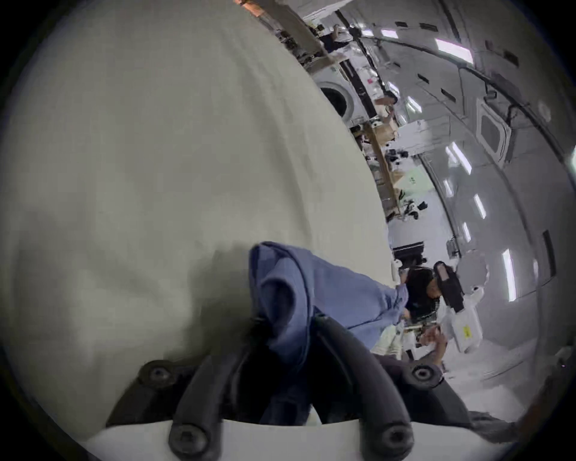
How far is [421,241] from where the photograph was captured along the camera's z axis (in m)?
3.990

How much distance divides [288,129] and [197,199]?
0.561 feet

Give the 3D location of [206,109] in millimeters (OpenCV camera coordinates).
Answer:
(-62, -93, 99)

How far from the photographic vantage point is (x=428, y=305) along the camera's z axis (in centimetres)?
103.4

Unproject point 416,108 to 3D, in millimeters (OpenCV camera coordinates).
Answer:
(5439, -5226, 4625)

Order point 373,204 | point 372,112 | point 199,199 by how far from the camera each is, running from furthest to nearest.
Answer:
point 372,112 > point 373,204 > point 199,199

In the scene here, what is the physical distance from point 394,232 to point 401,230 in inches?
8.86

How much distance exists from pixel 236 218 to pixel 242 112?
0.107m

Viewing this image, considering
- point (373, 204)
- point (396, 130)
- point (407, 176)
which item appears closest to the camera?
point (373, 204)

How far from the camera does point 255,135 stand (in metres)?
0.140

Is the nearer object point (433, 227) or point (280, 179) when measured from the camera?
point (280, 179)

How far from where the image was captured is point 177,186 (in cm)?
7.7

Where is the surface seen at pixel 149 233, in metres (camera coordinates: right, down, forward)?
(-0.063, 0.001, 0.062)

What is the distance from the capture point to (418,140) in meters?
4.665

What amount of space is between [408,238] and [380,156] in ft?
12.672

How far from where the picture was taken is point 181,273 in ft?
0.233

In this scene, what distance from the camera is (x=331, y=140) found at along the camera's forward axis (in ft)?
1.309

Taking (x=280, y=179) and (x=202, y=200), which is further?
(x=280, y=179)

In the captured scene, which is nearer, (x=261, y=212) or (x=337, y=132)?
(x=261, y=212)

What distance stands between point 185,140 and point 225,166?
0.033 m

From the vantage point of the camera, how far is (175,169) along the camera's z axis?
0.252 ft

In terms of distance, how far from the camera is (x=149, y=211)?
0.063 meters

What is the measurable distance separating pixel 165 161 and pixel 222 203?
4.3 cm
